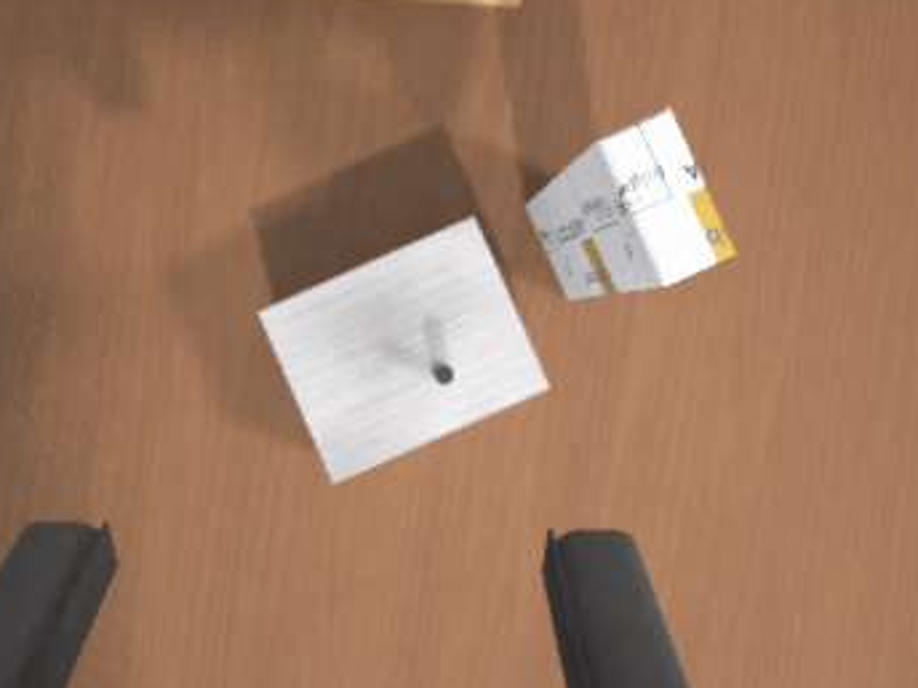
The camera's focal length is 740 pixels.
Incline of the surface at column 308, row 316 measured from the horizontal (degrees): 0 degrees
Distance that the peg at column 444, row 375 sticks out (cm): 1.2 centimeters
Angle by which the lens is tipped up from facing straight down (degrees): 5 degrees
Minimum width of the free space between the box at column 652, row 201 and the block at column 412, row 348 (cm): 2.0 centimeters
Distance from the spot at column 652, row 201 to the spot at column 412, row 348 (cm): 7.1 centimeters
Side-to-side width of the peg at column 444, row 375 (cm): 0.5 centimeters
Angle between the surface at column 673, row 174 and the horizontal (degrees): 0 degrees
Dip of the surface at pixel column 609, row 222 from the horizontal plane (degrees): 90 degrees
